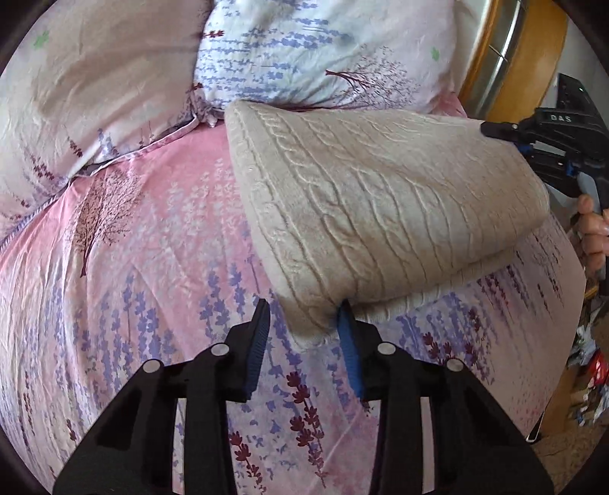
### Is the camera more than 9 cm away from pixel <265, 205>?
Yes

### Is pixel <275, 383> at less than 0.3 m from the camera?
Yes

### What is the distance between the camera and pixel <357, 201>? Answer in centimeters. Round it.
12

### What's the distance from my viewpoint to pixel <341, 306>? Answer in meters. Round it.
0.11

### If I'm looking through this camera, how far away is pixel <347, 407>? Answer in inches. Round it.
4

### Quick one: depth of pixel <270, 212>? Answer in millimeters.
116

